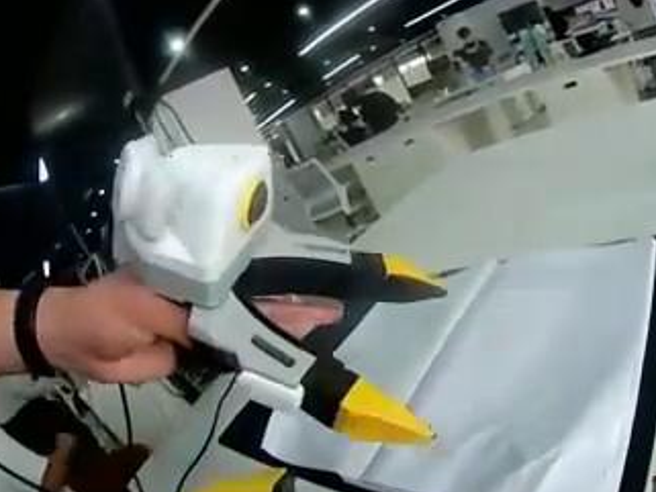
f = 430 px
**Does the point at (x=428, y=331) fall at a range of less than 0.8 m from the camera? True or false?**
True.

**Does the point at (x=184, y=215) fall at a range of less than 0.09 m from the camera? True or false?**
False.

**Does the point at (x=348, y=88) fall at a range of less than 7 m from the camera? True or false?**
True.

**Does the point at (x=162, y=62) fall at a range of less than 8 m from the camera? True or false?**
True.

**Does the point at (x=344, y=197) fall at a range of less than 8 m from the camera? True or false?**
True.

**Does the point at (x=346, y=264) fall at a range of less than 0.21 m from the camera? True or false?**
False.

